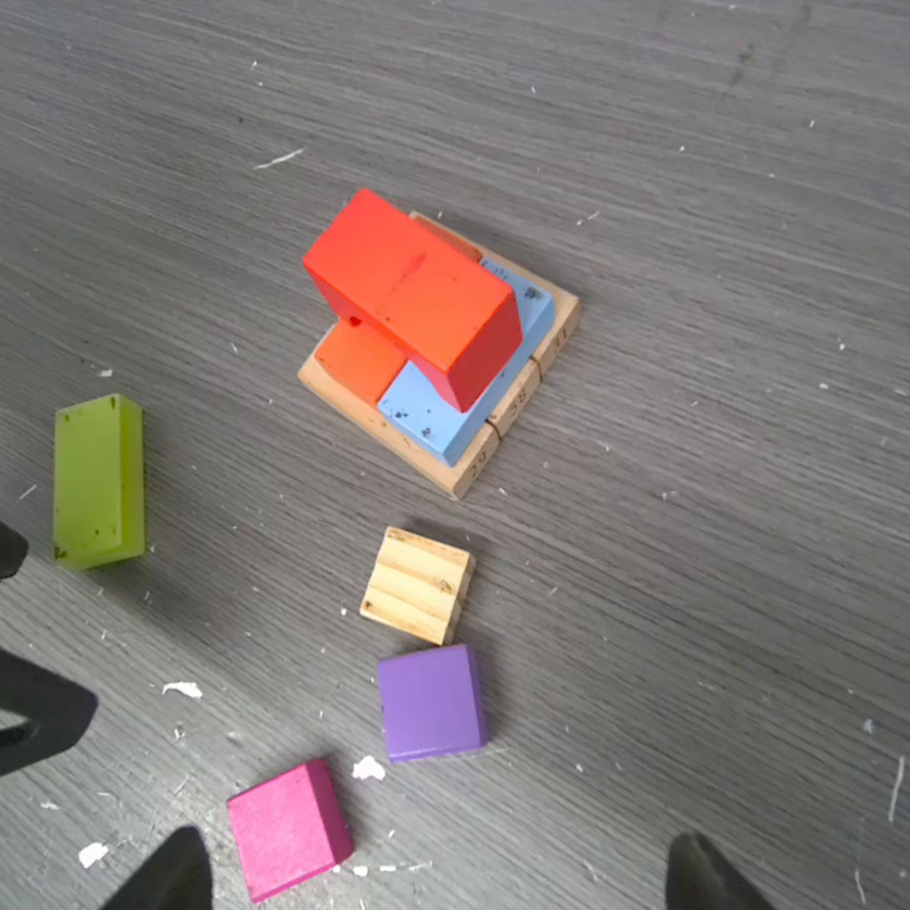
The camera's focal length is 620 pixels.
If I want the fingers aimed exactly at the wood block tower, how do I shift them without going forward? Round it.
Left 0.00 m; up 0.05 m.
Which way to the magenta cube at (288,829) from the tool tip, left or right?
Left.
Is the tan cube at (418,584) less than 0.07 m from the gripper's fingertips? True or false?
False.
From the fingertips, how far forward (along the gripper axis) is the magenta cube at (288,829)? Round it.
Approximately 0.07 m.
the purple cube at (432,702) less than 0.24 m from the end effector fingertips
True or false?
True.
